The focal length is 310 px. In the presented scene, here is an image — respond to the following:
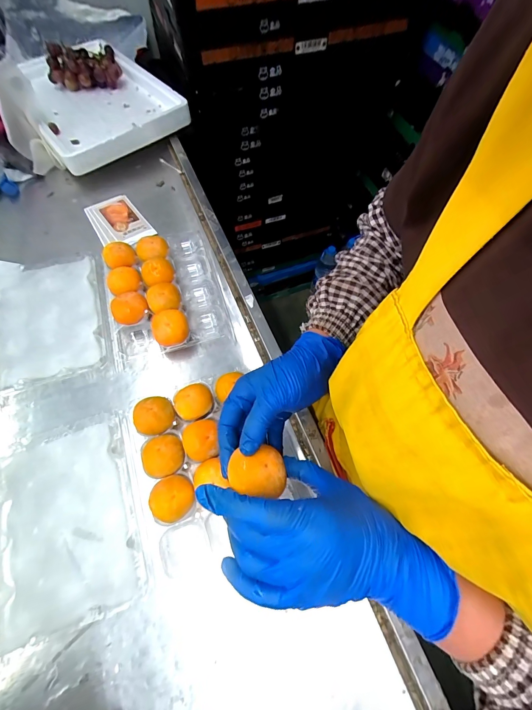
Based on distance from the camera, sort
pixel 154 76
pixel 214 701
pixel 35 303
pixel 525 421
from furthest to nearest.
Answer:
pixel 154 76 → pixel 35 303 → pixel 214 701 → pixel 525 421

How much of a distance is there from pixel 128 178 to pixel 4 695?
74.9cm

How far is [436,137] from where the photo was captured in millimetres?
185

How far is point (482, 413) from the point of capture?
0.467 ft

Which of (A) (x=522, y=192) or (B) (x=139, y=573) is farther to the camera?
(B) (x=139, y=573)

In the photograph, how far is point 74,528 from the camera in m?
0.368

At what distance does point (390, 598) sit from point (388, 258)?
0.296 meters

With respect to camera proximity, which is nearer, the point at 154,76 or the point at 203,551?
the point at 203,551

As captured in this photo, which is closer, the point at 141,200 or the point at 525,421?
the point at 525,421

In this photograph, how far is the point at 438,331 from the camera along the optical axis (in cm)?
16.1

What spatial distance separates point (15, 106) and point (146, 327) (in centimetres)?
49.1

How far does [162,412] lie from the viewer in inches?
15.53

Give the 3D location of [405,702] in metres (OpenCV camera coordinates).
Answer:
(0.142, 0.353, 0.318)

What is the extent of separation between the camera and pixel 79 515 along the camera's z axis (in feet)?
1.227

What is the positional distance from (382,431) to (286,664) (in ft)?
1.043

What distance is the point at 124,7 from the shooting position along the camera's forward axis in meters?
0.701

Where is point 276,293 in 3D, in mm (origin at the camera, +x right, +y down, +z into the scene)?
(48, -288, 1459)

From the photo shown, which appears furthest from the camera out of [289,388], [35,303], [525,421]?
[35,303]

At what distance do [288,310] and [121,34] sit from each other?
0.999 m

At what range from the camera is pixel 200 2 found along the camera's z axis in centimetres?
55.5

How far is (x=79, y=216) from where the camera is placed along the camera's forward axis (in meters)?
0.576

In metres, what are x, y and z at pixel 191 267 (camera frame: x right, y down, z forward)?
(-0.128, -0.150, 0.537)

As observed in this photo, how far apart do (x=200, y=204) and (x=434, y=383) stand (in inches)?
21.18
